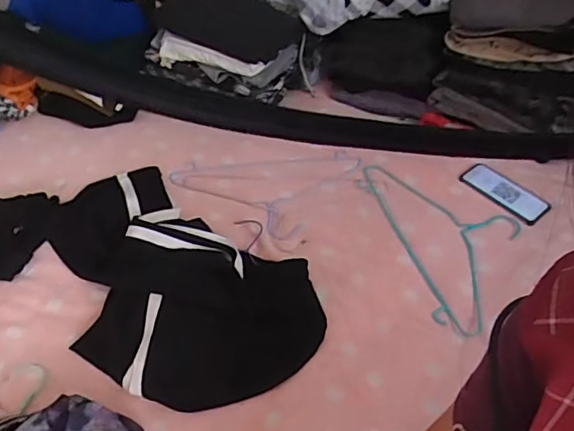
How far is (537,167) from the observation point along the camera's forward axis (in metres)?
1.062

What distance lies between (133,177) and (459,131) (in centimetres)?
67.4

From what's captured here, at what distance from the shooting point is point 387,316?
83.8 centimetres

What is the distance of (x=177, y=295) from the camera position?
0.825m

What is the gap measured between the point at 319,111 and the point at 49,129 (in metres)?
0.617

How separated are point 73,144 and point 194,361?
62.4cm

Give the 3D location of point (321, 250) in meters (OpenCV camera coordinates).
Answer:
(0.061, 0.062, 0.942)

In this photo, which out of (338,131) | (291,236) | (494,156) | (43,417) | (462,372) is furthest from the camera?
(338,131)

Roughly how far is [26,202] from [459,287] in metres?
0.808

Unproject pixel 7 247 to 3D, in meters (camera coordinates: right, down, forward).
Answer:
(-0.495, 0.057, 0.937)

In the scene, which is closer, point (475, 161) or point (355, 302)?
point (355, 302)

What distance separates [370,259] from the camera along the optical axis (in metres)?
0.919

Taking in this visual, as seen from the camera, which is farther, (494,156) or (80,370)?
(494,156)

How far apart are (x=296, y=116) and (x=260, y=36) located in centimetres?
19.4

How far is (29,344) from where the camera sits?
0.800 meters

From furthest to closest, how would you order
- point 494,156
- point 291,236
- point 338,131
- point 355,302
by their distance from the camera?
point 338,131, point 494,156, point 291,236, point 355,302

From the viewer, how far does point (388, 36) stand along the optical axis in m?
1.131

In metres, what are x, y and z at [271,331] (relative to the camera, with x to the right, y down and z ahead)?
(-0.023, 0.176, 0.799)

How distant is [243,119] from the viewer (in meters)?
1.231

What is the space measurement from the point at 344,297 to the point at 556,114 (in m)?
0.556

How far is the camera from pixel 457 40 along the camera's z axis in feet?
3.427

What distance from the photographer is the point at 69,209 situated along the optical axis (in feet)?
3.320

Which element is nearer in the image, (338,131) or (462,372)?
(462,372)
